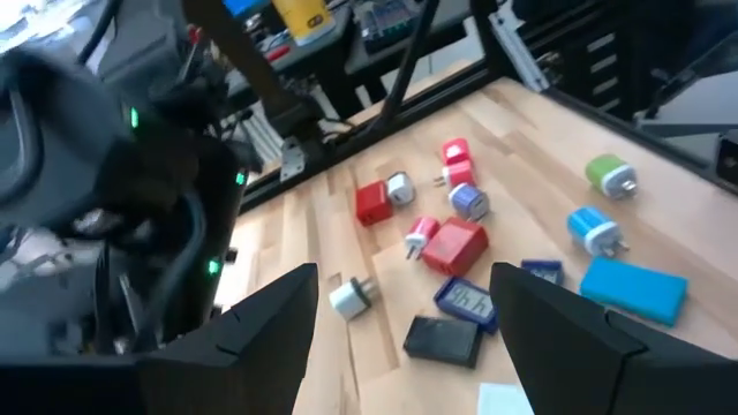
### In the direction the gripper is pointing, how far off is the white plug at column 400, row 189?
approximately 38.3 cm

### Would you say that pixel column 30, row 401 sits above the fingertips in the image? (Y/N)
N

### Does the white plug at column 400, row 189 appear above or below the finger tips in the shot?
above

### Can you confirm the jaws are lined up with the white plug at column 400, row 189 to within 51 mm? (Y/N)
N

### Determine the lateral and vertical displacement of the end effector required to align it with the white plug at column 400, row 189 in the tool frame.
2.6 cm to the right, 8.8 cm down

